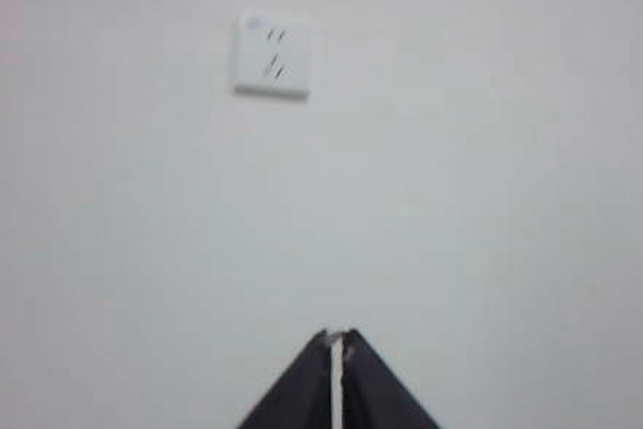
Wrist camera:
A gripper closing on the wall socket near (271, 56) needs an opening of about 3.5 inches.
